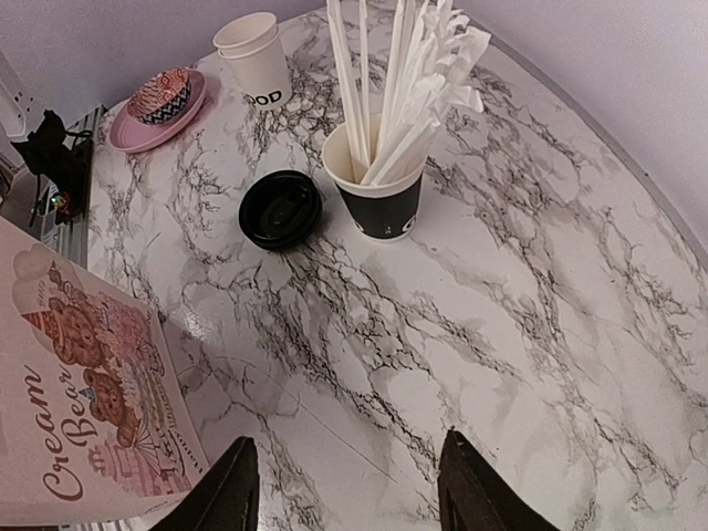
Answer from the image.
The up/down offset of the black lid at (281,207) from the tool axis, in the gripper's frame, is 0.039 metres down.
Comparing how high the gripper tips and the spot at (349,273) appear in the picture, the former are lower.
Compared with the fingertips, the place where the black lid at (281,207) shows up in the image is higher.
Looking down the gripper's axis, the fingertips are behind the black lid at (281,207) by 0.337 metres.
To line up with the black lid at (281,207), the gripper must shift left.
